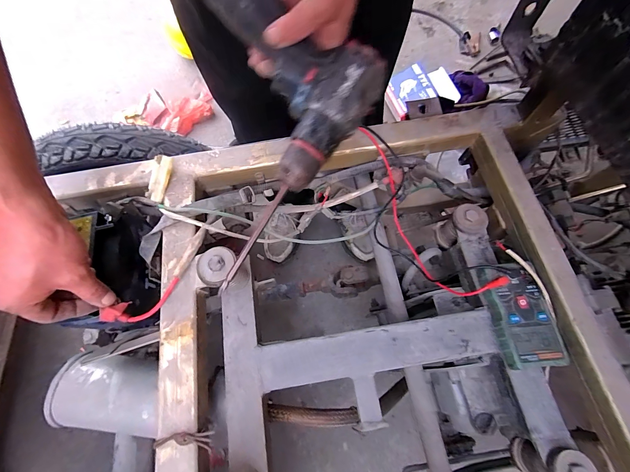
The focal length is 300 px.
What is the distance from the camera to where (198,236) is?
360 millimetres

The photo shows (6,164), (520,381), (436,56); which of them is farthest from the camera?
(436,56)

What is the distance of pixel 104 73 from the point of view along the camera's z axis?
3.643 feet

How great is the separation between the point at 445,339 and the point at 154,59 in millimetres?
1338

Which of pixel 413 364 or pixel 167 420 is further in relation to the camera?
pixel 413 364

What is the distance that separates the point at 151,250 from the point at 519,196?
463 mm

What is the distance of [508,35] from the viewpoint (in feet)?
1.211

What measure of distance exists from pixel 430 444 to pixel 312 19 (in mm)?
471

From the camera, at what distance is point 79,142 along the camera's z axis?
482 millimetres

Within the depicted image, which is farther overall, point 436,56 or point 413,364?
point 436,56

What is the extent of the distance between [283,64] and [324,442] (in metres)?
0.726

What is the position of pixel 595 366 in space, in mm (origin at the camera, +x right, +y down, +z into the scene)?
(268, 125, 284)

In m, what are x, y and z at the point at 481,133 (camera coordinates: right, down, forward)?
(0.224, -0.137, 0.400)

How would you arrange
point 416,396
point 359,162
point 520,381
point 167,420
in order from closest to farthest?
point 167,420 < point 520,381 < point 416,396 < point 359,162

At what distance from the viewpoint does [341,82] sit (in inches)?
10.97

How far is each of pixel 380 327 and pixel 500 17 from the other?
4.345 ft

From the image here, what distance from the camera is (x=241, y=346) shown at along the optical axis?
353 mm

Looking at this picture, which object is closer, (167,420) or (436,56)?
(167,420)

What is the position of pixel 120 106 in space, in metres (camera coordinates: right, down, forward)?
(-0.698, -0.466, 1.065)

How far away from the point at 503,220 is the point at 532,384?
0.628ft

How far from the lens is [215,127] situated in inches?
41.35

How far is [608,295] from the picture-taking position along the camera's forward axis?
0.382 metres

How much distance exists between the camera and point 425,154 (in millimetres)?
440
